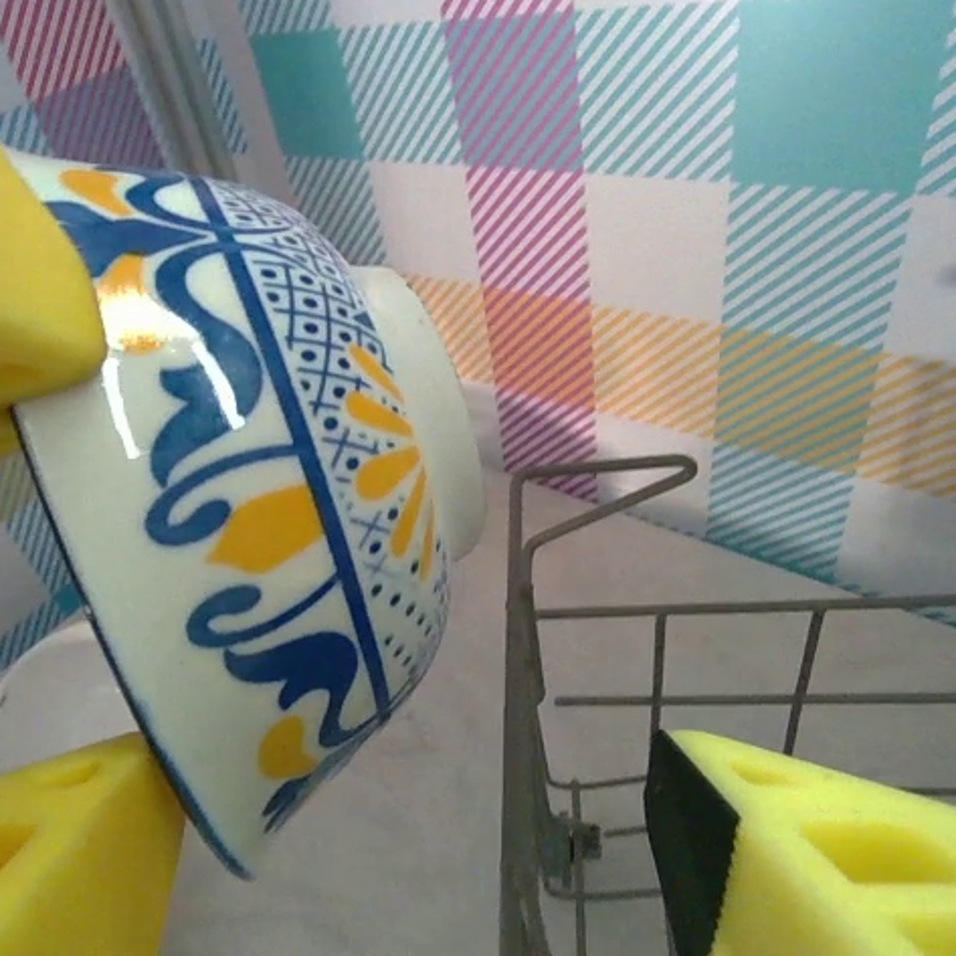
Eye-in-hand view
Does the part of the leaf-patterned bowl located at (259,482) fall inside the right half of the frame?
no
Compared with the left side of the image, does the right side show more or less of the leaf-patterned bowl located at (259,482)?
less
